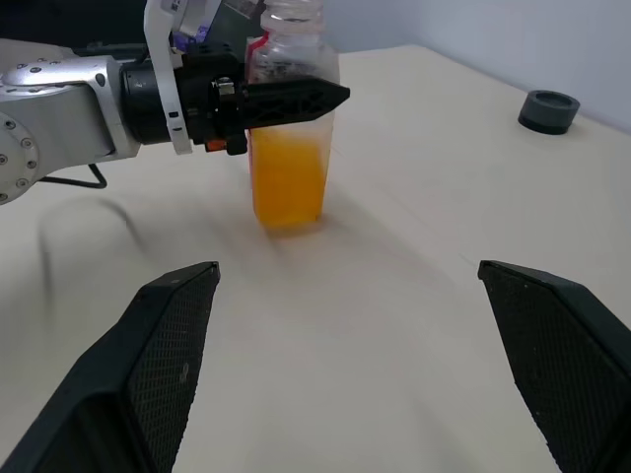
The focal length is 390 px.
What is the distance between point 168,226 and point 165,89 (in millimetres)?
132

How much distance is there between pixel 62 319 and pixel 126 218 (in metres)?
0.106

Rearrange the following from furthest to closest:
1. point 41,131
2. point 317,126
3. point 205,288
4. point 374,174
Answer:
point 374,174, point 317,126, point 41,131, point 205,288

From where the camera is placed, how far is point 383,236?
32.9cm

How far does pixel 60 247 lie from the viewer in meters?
0.297

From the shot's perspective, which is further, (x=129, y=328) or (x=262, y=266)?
(x=262, y=266)

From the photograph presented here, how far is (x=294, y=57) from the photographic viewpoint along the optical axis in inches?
9.11

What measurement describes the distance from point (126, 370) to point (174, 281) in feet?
0.082

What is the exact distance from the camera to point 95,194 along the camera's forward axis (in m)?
0.349

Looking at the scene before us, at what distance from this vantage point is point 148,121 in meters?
0.238

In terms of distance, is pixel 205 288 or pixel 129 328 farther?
pixel 205 288

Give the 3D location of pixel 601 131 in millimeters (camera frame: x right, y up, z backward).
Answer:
(385, 140, -515)

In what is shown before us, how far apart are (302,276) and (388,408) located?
0.111 meters

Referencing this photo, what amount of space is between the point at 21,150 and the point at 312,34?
0.577ft

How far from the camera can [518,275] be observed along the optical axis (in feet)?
0.287

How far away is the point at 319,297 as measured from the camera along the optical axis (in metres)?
0.275

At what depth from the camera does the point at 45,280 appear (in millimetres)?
273

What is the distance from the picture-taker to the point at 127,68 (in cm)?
23.4

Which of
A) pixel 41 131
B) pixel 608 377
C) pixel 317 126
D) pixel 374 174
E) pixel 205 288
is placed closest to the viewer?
pixel 608 377

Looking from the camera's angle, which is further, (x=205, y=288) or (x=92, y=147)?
(x=92, y=147)

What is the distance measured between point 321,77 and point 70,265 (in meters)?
0.225

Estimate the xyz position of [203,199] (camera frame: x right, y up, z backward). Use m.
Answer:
(-0.099, 0.033, -0.353)

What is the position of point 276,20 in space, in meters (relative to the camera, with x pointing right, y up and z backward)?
(-0.021, 0.124, -0.222)
